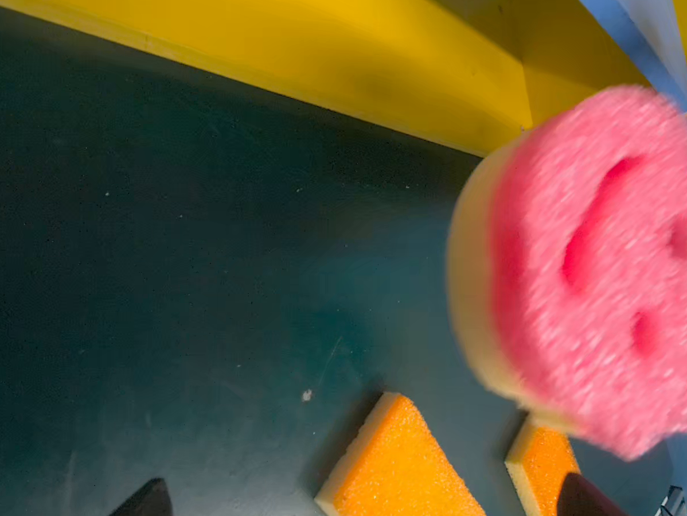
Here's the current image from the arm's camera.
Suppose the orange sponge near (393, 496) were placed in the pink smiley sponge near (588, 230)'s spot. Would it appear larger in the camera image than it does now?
Yes.
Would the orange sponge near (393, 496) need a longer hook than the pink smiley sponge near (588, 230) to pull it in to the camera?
Yes.
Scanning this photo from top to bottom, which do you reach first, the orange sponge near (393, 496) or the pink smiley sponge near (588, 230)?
The pink smiley sponge.
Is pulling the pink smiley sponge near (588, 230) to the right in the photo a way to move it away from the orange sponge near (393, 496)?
Yes.
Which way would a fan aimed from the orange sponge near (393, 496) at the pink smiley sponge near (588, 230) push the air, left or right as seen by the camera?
Right.
